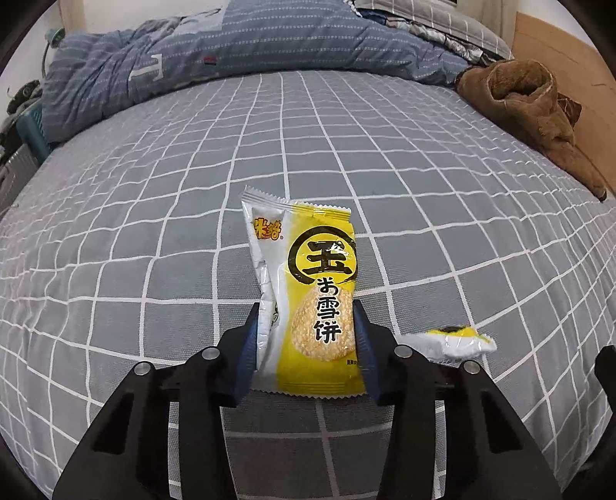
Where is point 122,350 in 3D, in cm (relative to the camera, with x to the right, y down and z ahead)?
(-11.1, 5.9, 10.3)

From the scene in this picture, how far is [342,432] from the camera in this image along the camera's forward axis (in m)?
0.085

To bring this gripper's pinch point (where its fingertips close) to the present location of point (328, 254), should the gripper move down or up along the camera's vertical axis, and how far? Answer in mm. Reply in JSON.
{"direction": "up", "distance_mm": 34}

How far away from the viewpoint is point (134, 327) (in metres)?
0.112

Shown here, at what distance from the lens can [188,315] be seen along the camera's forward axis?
120 mm

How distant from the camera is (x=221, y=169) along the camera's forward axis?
0.205 metres

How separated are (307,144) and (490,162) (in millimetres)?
246

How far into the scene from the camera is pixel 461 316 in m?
0.115

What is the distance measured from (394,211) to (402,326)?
0.286 ft

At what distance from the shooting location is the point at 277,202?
0.130 m

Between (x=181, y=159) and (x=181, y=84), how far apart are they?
0.511 m

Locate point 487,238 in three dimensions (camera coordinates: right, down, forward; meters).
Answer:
(0.145, -0.011, 0.147)

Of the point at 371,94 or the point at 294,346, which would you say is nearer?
the point at 294,346

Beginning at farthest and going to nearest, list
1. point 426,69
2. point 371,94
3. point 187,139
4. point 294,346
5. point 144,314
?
point 426,69 → point 371,94 → point 187,139 → point 144,314 → point 294,346

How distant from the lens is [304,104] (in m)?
0.323

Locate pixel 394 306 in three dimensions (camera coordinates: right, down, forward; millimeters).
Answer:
(49, 30, 122)

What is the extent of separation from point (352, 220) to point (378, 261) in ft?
0.117

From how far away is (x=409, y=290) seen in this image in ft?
0.416

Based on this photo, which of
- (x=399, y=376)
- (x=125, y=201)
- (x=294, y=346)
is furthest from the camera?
(x=125, y=201)

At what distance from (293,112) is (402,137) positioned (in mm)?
159

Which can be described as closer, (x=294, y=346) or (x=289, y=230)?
(x=294, y=346)

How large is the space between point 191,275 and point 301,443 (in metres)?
0.114

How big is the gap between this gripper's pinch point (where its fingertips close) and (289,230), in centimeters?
4.8

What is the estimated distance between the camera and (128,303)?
121 mm

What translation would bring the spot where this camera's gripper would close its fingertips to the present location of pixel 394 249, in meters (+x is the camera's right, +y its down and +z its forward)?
(0.057, -0.037, 0.014)

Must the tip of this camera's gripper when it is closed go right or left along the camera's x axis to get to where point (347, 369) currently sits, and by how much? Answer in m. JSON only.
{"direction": "right", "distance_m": 0.018}

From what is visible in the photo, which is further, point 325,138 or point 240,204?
point 325,138
